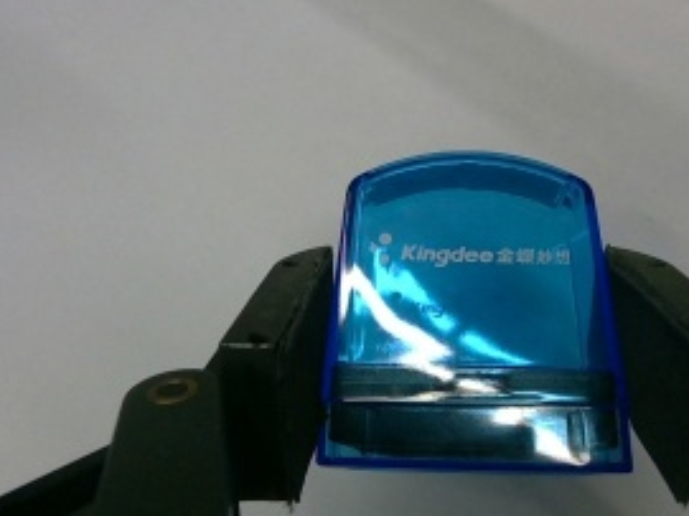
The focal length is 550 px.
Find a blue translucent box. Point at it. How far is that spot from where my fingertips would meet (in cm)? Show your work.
Where the fingertips would meet: pixel (464, 286), depth: about 11.2 cm
Blue translucent box: pixel (476, 377), depth: about 8.1 cm
Ahead = object depth - fingertip depth = 8.1 - 11.2 = -3.1 cm
Right of the fingertips: about -0.1 cm
Down from the fingertips: about 1.1 cm
Straight-line distance = sqrt(ahead^2 + right^2 + down^2) = sqrt((-3.1)^2 + (-0.1)^2 + 1.1^2) = 3.3 cm
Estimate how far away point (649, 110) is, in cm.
15.6
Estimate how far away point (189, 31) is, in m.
0.186
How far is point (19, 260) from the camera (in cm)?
15.5
